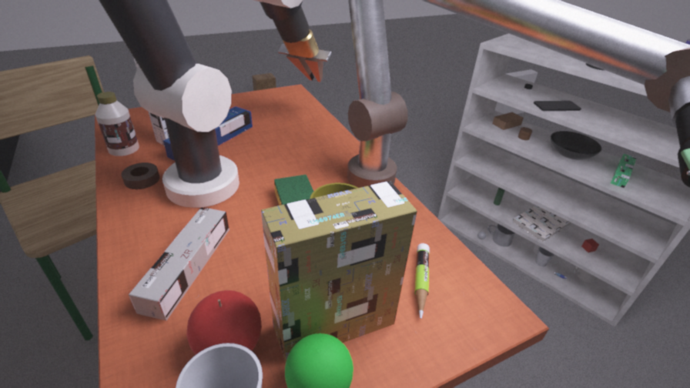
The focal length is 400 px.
Between the box near 179,265 and point 208,327, the lens is nearest to point 208,327.
The depth at point 225,136 is 34.0 in.
From the viewpoint of this photo, point 7,238 is 72.6 in away.
Weighing point 299,2 against the marker near 422,276 for camera distance, the nearer is the marker near 422,276.
distance from the box near 179,265 to the marker near 422,276 is roughly 13.1 in
The camera is separated from point 171,171 by 28.0 in.
distance from point 299,2 to point 205,356 is roughly 23.4 in
Point 567,19 has a depth from the camera of 19.5 in.
